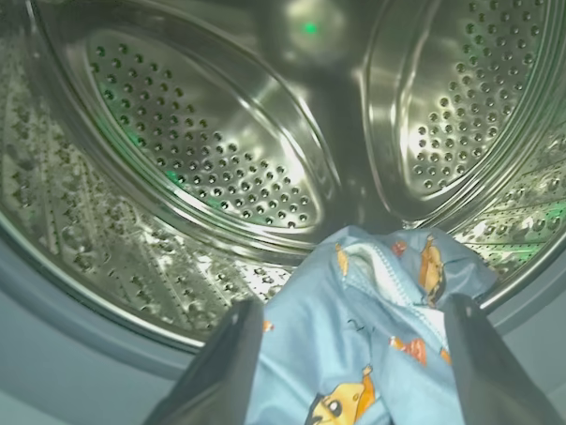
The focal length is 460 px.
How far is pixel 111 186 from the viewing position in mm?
513

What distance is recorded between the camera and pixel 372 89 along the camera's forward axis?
461 mm

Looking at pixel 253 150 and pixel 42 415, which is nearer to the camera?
pixel 42 415

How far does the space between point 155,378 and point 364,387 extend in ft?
0.35

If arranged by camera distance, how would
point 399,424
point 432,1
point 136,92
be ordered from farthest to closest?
point 136,92 > point 432,1 > point 399,424

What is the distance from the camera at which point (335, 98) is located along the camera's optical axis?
468mm

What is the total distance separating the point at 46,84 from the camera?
1.563 ft

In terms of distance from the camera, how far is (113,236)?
465mm

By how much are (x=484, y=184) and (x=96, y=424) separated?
446 millimetres

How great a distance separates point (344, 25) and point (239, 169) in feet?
0.65

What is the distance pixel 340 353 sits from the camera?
206 mm

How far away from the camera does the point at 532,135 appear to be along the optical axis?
46.6 cm

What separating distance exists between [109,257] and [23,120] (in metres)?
0.14

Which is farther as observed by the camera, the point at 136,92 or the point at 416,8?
the point at 136,92

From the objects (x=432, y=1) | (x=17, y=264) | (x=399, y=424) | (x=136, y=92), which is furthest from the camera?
(x=136, y=92)

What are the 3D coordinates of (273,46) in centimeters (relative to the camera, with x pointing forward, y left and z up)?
(45.5, 0.9, 16.0)

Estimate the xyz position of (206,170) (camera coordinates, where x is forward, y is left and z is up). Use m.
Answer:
(0.544, 0.084, 0.048)

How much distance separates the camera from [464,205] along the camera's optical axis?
0.51 meters

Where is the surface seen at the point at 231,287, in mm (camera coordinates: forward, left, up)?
(496, 52, -79)

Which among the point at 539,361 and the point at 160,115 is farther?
the point at 160,115

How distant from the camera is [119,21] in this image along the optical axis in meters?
0.47

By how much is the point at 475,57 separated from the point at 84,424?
0.45 meters

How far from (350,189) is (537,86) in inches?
9.08
